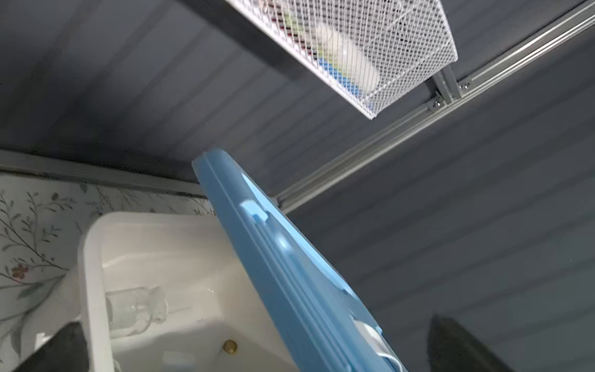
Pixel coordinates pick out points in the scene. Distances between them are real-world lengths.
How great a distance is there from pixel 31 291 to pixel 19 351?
5.3 centimetres

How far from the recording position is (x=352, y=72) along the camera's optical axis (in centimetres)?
34.4

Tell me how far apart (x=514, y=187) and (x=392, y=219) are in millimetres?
229

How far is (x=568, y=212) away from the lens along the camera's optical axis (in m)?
0.66

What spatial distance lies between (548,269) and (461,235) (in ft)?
0.45

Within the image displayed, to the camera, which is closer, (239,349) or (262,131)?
(239,349)

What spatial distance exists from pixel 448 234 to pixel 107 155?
25.27 inches

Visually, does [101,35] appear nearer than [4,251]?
Yes

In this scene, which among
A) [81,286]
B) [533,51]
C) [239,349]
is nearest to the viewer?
[81,286]

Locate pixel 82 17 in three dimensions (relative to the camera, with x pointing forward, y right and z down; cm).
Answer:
(29.6, -20.4, -14.9)

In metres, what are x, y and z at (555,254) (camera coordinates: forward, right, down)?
(0.662, 0.430, 0.101)

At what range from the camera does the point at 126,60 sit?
1.180 ft

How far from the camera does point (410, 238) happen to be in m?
0.78

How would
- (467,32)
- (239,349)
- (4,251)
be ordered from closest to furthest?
(4,251) → (239,349) → (467,32)

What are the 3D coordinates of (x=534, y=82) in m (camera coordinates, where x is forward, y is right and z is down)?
(0.698, 0.442, -0.187)

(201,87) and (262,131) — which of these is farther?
(262,131)

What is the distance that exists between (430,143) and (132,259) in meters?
0.64

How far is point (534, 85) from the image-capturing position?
0.70 meters

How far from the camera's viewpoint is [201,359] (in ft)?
1.63

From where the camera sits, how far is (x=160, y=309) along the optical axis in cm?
44.8

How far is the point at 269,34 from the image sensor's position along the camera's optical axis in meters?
0.22

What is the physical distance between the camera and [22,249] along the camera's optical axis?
14.09 inches

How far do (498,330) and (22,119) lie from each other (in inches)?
31.58
